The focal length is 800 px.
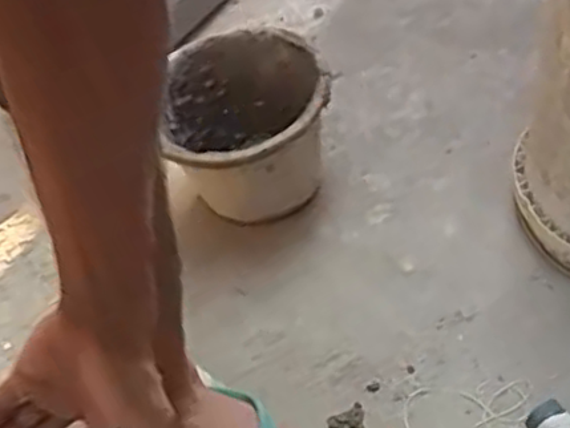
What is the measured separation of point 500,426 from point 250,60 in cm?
58.4

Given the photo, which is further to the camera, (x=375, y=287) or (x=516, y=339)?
(x=375, y=287)

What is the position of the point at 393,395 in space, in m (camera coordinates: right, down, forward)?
(0.116, 0.193, 0.828)

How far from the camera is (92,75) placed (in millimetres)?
389

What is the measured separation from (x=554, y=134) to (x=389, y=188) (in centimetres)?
27.3

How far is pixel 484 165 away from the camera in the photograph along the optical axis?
3.421 feet

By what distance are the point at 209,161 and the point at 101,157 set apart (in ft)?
1.600

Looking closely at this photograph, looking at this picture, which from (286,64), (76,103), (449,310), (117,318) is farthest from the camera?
(286,64)

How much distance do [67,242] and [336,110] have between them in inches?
30.22

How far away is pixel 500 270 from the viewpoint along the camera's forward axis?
93.3 cm

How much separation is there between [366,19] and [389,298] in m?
0.614

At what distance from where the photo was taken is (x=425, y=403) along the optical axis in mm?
815

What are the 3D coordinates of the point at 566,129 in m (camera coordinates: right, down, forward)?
(0.294, -0.089, 0.808)

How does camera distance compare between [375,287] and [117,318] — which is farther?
[375,287]

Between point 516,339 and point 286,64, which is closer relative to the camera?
point 516,339

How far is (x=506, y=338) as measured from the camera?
0.858 meters

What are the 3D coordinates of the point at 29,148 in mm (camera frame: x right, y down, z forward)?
(-128, -32, 435)

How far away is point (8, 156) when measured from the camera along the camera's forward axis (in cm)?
123.7

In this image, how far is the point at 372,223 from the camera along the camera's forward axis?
3.341 feet

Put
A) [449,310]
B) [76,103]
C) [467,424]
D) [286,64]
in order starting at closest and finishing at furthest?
[76,103], [467,424], [449,310], [286,64]

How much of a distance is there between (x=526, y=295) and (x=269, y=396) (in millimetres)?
319

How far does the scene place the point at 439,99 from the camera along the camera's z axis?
3.827ft

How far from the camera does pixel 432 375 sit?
2.753ft
